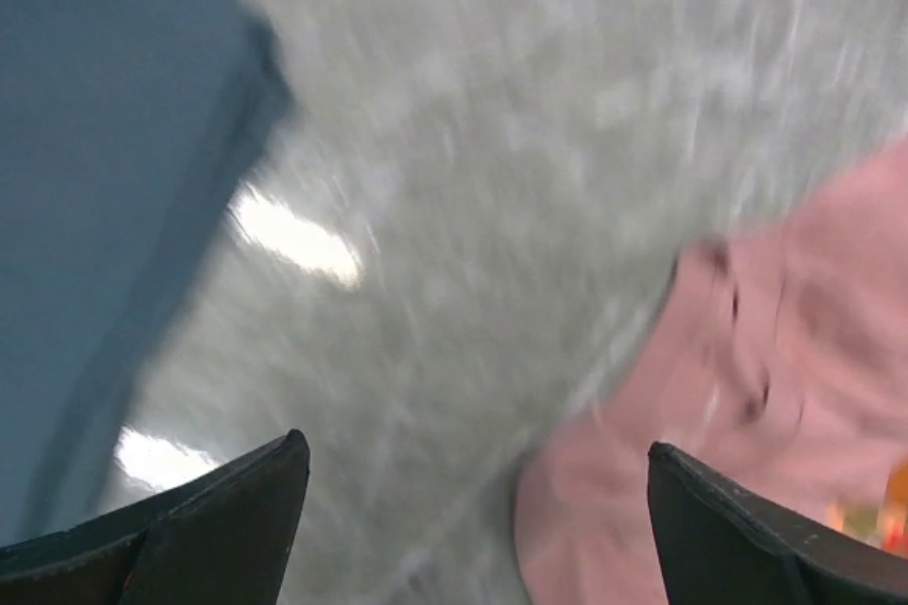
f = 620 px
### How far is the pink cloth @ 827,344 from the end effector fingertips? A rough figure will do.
Something like 246 mm.

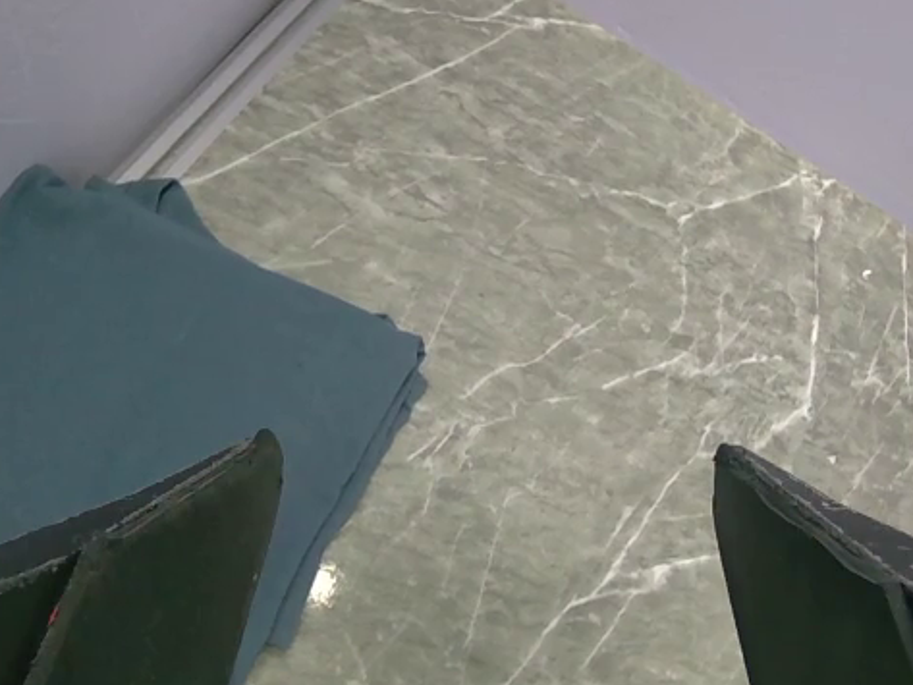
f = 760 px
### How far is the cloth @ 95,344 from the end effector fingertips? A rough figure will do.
Something like 339 mm.

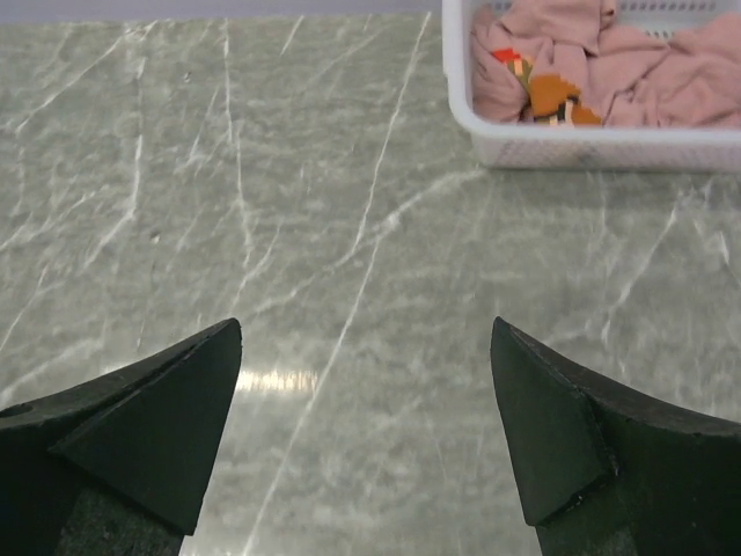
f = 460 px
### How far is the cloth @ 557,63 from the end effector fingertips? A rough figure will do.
Something like 392 mm.

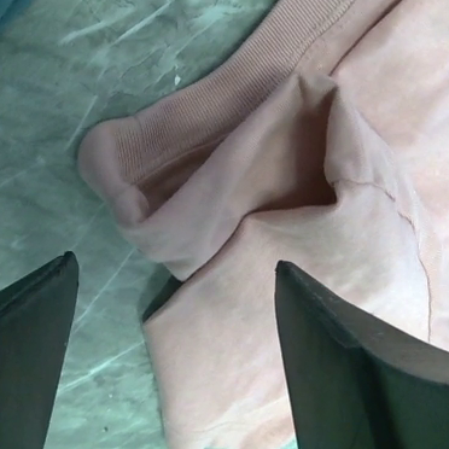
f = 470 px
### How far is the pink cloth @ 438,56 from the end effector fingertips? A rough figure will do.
Something like 141 mm.

